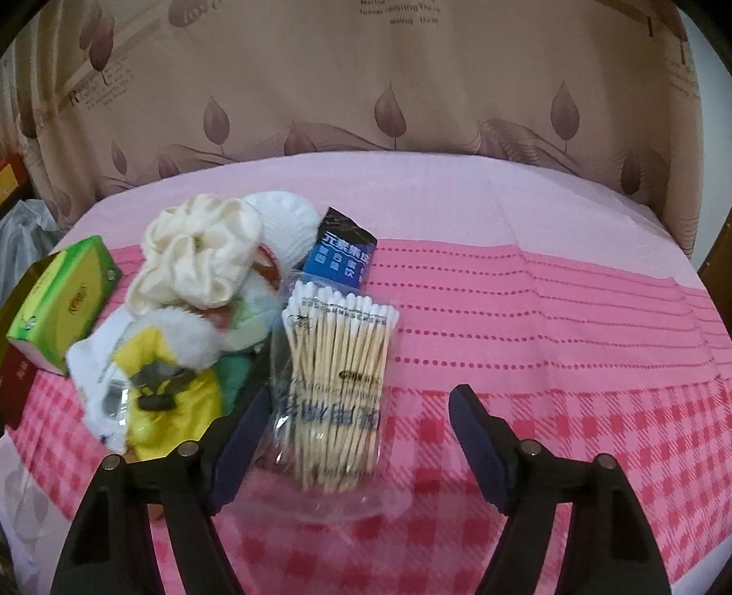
Operator: What's the camera depth reading for the checked tabletop at pixel (576, 417)? Tell me briefly.
Robot: The checked tabletop at pixel (576, 417) sits about 0.129 meters away.
Operator: What is the depth value of pixel (455, 204)? Tell me briefly.
Robot: It's about 0.277 meters away.
Operator: Which one's further back, pixel (312, 398) or pixel (366, 147)? Tell me briefly.
Robot: It would be pixel (366, 147).
Operator: I'd like the distance from the camera to pixel (218, 186). Tell me briefly.
Robot: The depth is 0.359 meters.
Operator: Tell me the distance from the viewpoint to the cotton swabs at pixel (337, 369). Tell me briefly.
Robot: About 0.123 meters from the camera.
